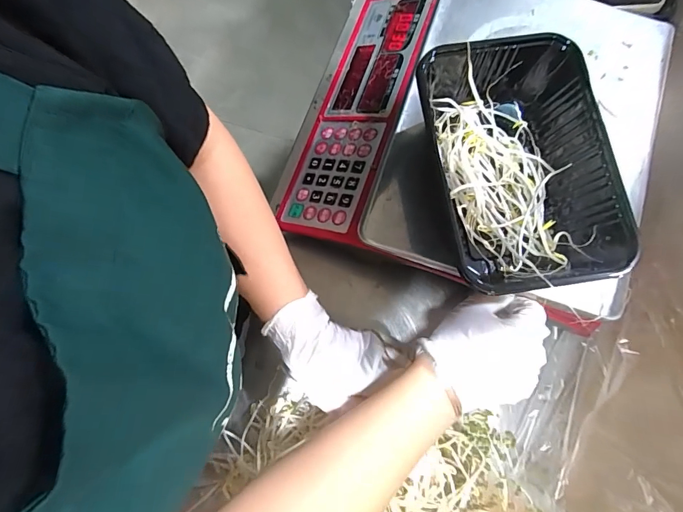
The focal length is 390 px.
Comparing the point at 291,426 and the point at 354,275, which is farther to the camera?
the point at 354,275

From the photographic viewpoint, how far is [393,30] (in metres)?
0.420

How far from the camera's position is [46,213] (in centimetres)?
14.7

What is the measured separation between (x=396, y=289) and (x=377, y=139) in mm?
158

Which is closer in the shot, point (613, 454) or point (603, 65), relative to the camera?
point (613, 454)

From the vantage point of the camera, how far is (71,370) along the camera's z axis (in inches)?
5.32

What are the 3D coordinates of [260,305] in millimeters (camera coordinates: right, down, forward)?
(-66, 40, 318)

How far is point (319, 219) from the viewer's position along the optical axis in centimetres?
36.9

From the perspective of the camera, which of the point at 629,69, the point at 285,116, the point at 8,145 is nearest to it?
the point at 8,145

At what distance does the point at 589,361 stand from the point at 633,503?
0.394 feet

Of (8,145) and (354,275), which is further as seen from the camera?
(354,275)

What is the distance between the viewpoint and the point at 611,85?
1.162 ft

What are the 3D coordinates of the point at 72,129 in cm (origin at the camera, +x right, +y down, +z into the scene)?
(-10.7, -5.0, 15.4)

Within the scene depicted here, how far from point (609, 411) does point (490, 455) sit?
12.8 centimetres

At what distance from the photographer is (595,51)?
1.172 ft

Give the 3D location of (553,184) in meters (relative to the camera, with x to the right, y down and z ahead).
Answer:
(0.169, -0.057, 0.309)

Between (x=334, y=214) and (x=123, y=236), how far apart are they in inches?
8.45

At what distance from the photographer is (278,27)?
1.572 m

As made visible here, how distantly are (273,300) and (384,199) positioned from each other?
124 millimetres

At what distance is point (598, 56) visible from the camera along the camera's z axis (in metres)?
0.358

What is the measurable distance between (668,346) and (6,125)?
1.303ft

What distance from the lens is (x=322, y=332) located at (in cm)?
32.7

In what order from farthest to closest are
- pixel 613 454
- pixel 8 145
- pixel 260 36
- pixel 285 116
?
pixel 260 36
pixel 285 116
pixel 613 454
pixel 8 145
